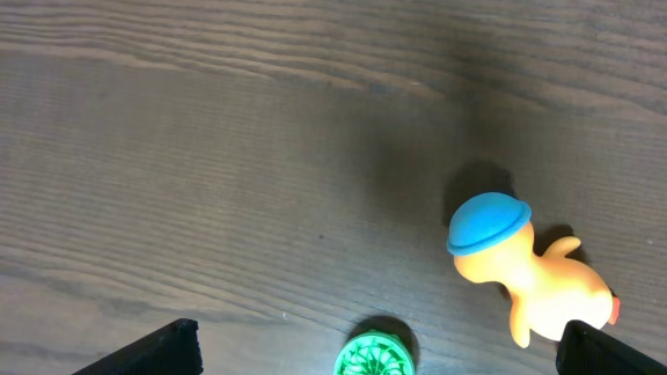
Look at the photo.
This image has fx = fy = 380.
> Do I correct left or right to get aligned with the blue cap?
right
